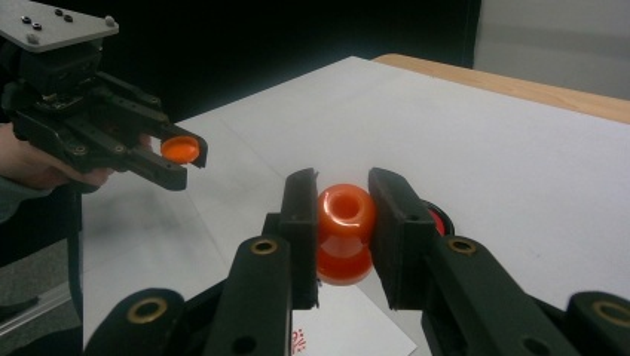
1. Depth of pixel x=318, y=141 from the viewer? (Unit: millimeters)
394
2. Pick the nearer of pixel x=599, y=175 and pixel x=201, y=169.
pixel x=599, y=175
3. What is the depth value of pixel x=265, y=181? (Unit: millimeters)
346
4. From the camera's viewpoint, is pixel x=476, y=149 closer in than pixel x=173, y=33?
yes
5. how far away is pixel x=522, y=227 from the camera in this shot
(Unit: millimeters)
242
